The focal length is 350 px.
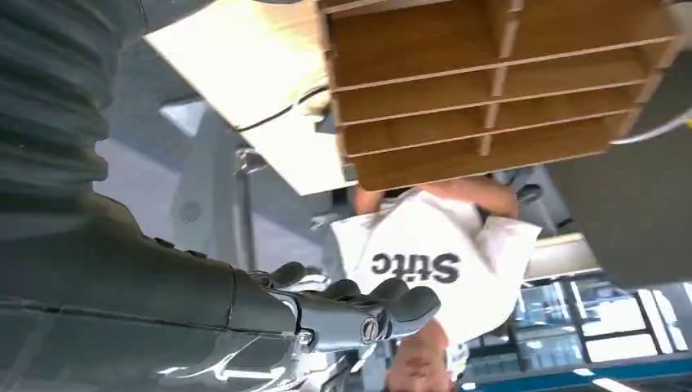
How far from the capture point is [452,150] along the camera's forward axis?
265 millimetres

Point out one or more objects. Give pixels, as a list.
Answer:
- seated person [432, 245]

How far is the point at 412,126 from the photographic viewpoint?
243mm

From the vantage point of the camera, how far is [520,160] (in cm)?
25.7

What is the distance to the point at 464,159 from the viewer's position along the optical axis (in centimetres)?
26.2

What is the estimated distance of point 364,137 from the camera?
24.2 cm
